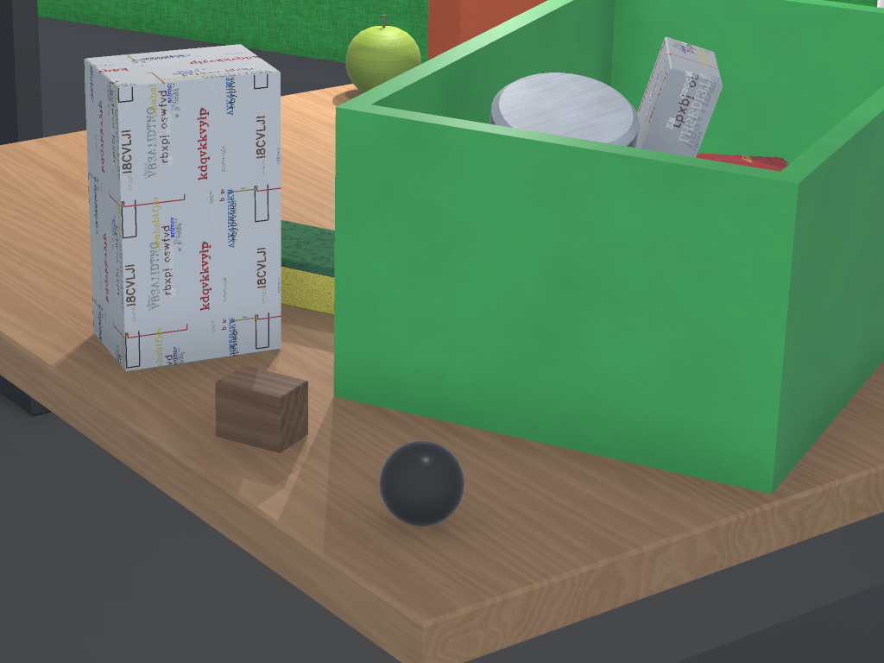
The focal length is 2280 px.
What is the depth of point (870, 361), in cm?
133.3
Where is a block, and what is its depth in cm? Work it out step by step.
Pixel: (262, 408)
Opposite edges: (216, 397), (307, 420)
Size in the image = sqrt((307 - 216)**2 + (420 - 397)**2) = 94 px
True size ~ 5.1 cm
Depth = focal length * true size / size in the image = 2280 * 5.1 / 94 = 123.7 cm
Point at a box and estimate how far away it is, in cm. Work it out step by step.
Pixel: (184, 205)
Opposite edges: (181, 49), (192, 361)
Size in the image = sqrt((192 - 181)**2 + (361 - 49)**2) = 312 px
True size ~ 18.1 cm
Depth = focal length * true size / size in the image = 2280 * 18.1 / 312 = 132.3 cm
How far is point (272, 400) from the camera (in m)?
1.211
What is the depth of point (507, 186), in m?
1.199
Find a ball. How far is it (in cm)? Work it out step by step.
Pixel: (421, 483)
Opposite edges: (379, 483), (464, 483)
Size in the image = 464 - 379 = 85 px
True size ~ 4.2 cm
Depth = focal length * true size / size in the image = 2280 * 4.2 / 85 = 112.7 cm
